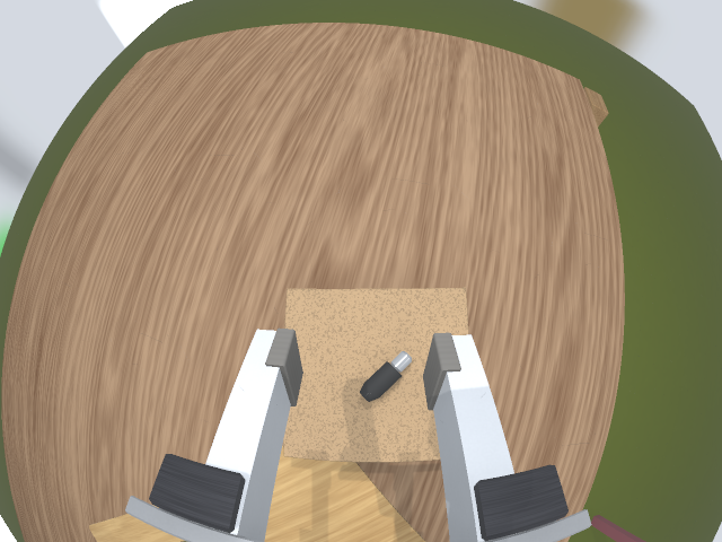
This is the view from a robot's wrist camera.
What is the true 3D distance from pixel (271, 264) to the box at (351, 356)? Best guess: 12.0 centimetres.
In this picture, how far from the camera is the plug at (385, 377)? Its depth is about 19.0 centimetres.
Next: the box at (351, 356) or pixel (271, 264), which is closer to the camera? The box at (351, 356) is closest.
